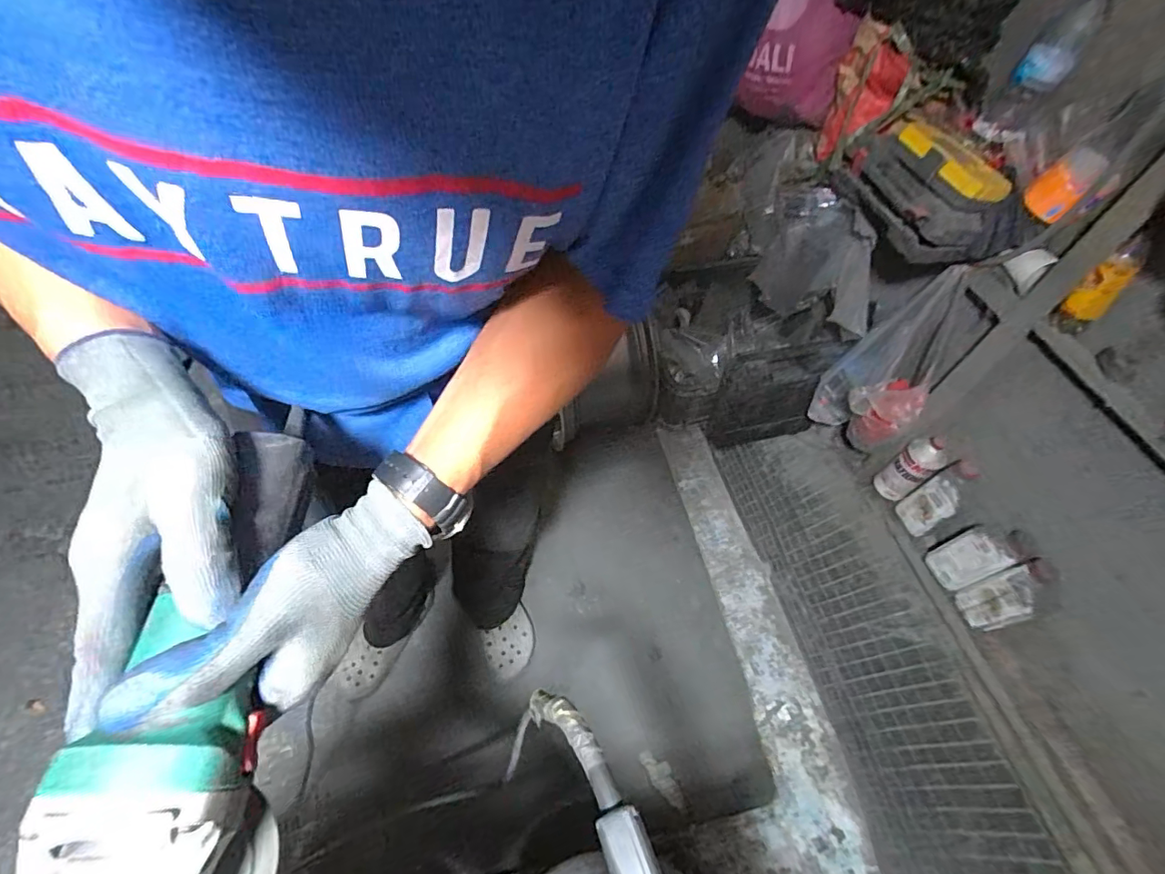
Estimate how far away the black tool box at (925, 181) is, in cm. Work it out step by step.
Endpoints: (866, 131), (989, 259)
Real size ≈ 31.1 cm
Apparent size = √((989 - 866)² + (259 - 131)²) = 178 px
Focal length ≈ 510 px
Distance from the camera = focal length × real size / apparent size = 510 × 31.1 / 178 = 89.1 cm
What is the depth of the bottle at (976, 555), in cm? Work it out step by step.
Endpoints: (932, 574), (1023, 533)
Real size ≈ 21.6 cm
Apparent size = √((1023 - 932)² + (574 - 533)²) = 100 px
Distance from the camera = focal length × real size / apparent size = 510 × 21.6 / 100 = 110.2 cm
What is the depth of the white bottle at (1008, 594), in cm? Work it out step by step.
Endpoints: (959, 613), (1051, 574)
Real size ≈ 20.4 cm
Apparent size = √((1051 - 959)² + (613 - 574)²) = 100 px
Distance from the camera = focal length × real size / apparent size = 510 × 20.4 / 100 = 104.0 cm
